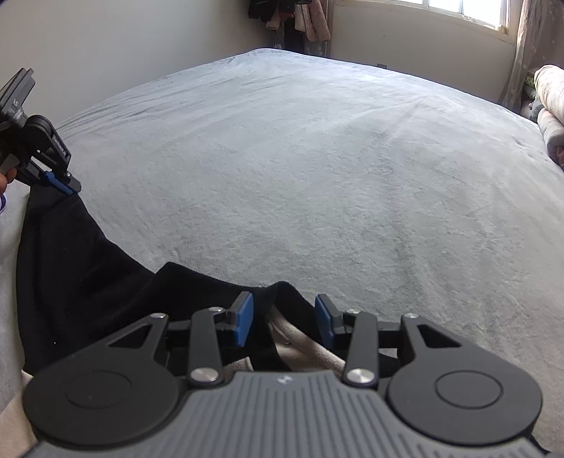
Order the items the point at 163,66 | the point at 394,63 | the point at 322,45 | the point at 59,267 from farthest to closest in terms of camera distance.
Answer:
1. the point at 322,45
2. the point at 394,63
3. the point at 163,66
4. the point at 59,267

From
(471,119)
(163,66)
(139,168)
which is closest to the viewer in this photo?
(139,168)

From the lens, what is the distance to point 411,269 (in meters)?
0.20

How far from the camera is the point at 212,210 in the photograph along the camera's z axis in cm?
26.2

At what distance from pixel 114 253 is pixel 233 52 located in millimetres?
2219

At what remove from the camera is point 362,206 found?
0.852 feet

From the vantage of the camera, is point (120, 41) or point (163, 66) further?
point (163, 66)

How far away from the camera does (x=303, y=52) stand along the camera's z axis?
6.507 feet

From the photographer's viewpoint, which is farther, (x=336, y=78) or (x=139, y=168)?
(x=336, y=78)

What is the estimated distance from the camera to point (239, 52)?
6.133 feet

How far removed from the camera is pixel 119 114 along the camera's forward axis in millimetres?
595

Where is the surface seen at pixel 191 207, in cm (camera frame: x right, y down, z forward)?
(-9.5, -2.3, 26.7)

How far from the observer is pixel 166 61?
1.44 meters

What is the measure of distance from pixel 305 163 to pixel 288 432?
0.31 meters

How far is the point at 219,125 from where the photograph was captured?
1.432ft

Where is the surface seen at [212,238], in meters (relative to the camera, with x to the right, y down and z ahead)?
(-0.062, 0.008, 0.231)

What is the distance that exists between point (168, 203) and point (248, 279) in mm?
140

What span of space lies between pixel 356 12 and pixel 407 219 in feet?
7.57

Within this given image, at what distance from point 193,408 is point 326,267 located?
0.17m

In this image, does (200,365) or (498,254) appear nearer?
(200,365)

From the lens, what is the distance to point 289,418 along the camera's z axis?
43 mm

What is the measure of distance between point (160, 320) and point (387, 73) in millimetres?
1179

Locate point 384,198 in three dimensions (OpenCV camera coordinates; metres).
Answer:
(0.109, -0.033, 0.270)
